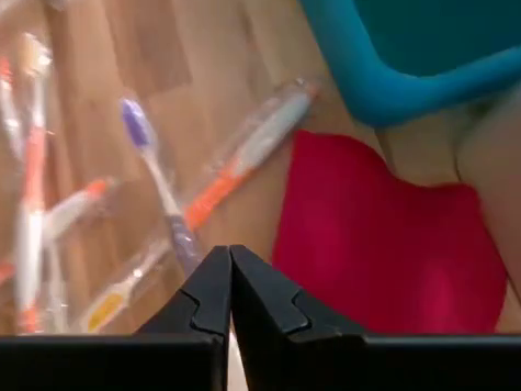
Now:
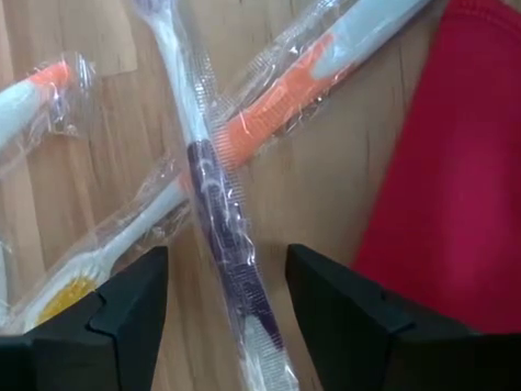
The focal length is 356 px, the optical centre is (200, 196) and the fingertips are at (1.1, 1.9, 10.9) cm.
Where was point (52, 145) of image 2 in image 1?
[95, 224]
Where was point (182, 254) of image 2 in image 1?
[171, 281]
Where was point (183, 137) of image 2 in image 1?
[164, 212]
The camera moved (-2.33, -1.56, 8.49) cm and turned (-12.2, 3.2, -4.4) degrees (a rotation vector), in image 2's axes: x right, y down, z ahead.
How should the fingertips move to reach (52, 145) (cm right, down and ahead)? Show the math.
Match in image 1: (95, 224)
Lens distortion: small, but there's too little parallax to triangulate reliably
Depth: about 11.6 cm
Right of the camera = (x - centre x) * depth / focal length = (52 - 200) * 11.6 / 356 = -4.8 cm
Down from the camera = (y - centre y) * depth / focal length = (145 - 196) * 11.6 / 356 = -1.7 cm
From the fingertips = (right, down, depth) - fingertips = (-4.8, -1.7, 11.6) - (1.1, 1.9, 10.9) = (-5.9, -3.6, 0.7) cm
Between the fingers? no
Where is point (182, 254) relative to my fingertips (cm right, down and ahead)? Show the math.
Match in image 1: (171, 281)
Lens distortion: small
Without the rotation = (171, 281) rotated by (12.2, -3.2, 4.4) degrees = (148, 201)
Shift in y = 201 - 254 = -53 px
Pixels from centre = 201 - 196 = 5 px
Depth = (focal length * move down - pixels from centre * move ahead) / shift = (356 * (-1.56) - 5 * 8.49) / (-53) = (-555.36 - 42.45) / (-53) = -597.81 / (-53) = 11.3 cm
Right of the camera = (x - centre x) * depth / focal length = (182 - 200) * 11.3 / 356 = -0.6 cm
Down from the camera = (y - centre y) * depth / focal length = (254 - 196) * 11.3 / 356 = 1.8 cm
From the fingertips = (right, down, depth) - fingertips = (-0.6, 1.8, 11.3) - (1.1, 1.9, 10.9) = (-1.7, -0.1, 0.4) cm
Between the fingers? yes
